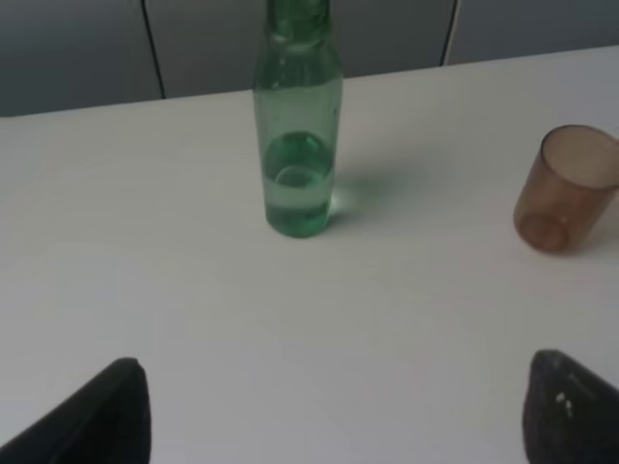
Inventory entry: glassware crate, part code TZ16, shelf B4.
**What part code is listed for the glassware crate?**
The part code listed for the glassware crate is TZ16.

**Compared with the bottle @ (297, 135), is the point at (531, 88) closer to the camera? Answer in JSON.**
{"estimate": false}

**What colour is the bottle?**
The bottle is green.

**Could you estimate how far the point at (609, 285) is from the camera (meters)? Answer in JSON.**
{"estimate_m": 0.504}

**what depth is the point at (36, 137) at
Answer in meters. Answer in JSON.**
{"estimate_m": 0.589}

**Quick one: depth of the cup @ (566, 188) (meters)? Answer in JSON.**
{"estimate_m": 0.454}

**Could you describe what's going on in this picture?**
A translucent green bottle and a translucent brown cup stand apart on a plain, pale surface. Two dark gripper tips poke in at the lower corners, and there is a grey background behind the far edge.

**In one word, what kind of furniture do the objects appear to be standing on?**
Table

